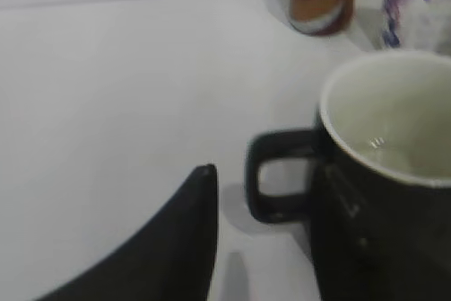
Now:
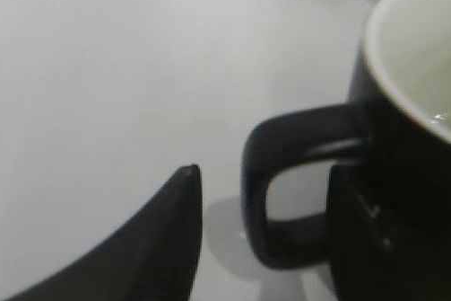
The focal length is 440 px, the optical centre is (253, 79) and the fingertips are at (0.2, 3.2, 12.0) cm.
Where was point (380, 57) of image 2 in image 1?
[326, 109]
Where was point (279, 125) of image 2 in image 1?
[268, 139]
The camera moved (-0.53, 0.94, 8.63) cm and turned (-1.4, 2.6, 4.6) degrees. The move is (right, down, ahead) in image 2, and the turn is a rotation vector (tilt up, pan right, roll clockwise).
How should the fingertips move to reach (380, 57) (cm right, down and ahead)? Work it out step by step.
Match in image 1: (326, 109)
Lens distortion: small
With the camera's turn undone = (326, 109) rotated by (1.4, -2.6, -4.6) degrees = (307, 93)
Shift in x = 307 - 380 = -73 px
Pixels from centre = 307 - 253 = 54 px
Depth = (focal length × move right - pixels from centre × move ahead) / shift = (440 × (-0.53) - 54 × 8.63) / (-73) = (-233.2 - 466.02) / (-73) = -699.22 / (-73) = 9.6 cm
Right of the camera = (x - centre x) × depth / focal length = (380 - 253) × 9.6 / 440 = 2.8 cm
Down from the camera = (y - centre y) × depth / focal length = (57 - 79) × 9.6 / 440 = -0.5 cm
From the fingertips = (right, down, depth) - fingertips = (2.8, -0.5, 9.6) - (0.2, 3.2, 12.0) = (2.6, -3.7, -2.4) cm
Between the fingers? no
